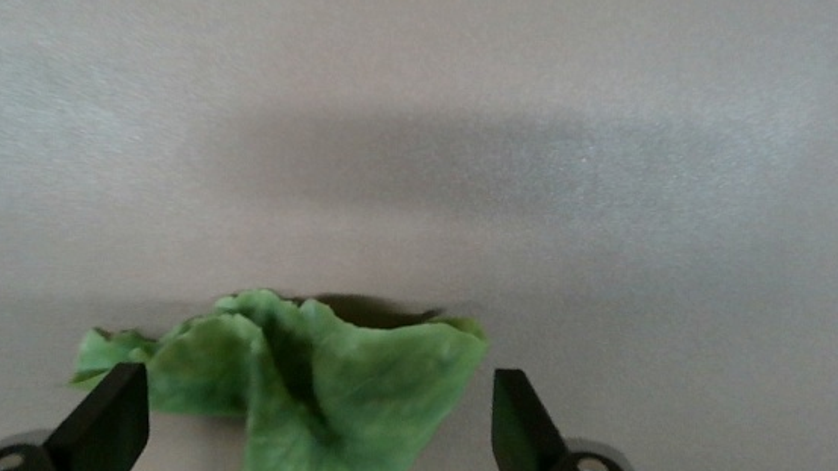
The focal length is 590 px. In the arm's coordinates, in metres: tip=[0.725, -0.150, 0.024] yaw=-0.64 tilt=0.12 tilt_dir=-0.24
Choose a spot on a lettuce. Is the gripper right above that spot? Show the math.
Lettuce: pixel (308, 403)
Where the gripper would land: (320, 390)
Gap right in the image ≈ -0.003 m
Gap up in the image ≈ -0.006 m
Image right, in the arm's axes = (cos(yaw), sin(yaw)) = (cos(-0.64), sin(-0.64)) = (0.802, -0.597)
Image up, in the arm's axes = (-sin(yaw), cos(yaw)) = (0.597, 0.802)
Move = gap right × image right + gap up × image up = -0.003 × (0.802, -0.597) + (-0.006) × (0.597, 0.802) = (-0.006, -0.003) m
New position = tip + move = (0.725, -0.150) + (-0.006, -0.003) = (0.719, -0.153) m
Length of the move = √((-0.006)² + (-0.003)²) = 0.007 m
Lined up (within 0.02 m)? 0.007 < 0.02, so yes
